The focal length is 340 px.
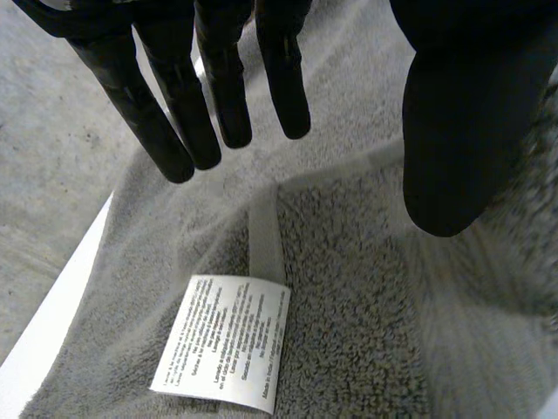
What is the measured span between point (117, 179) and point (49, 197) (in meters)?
0.110

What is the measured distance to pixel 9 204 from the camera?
44.8 cm

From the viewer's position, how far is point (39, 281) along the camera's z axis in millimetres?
455

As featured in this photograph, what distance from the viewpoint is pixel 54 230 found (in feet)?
1.589

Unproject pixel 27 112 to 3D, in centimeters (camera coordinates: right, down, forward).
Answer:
(-36.4, -14.5, 48.9)

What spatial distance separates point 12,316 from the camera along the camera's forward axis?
425 mm

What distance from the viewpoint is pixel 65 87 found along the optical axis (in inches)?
21.10

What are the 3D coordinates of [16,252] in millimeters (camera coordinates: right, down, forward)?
(-344, 53, 442)

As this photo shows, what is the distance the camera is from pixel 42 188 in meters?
0.485

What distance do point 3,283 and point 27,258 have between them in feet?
0.127

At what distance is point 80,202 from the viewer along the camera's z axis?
1.711ft

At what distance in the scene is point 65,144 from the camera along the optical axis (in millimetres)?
522
